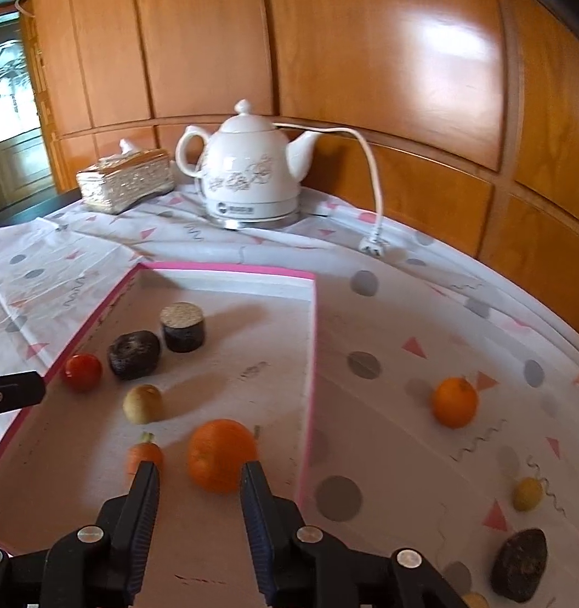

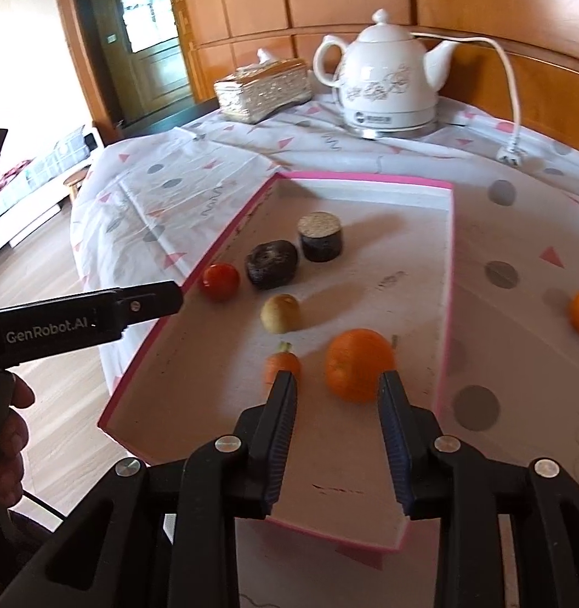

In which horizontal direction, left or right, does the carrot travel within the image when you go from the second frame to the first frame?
left
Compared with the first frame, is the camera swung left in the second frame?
yes
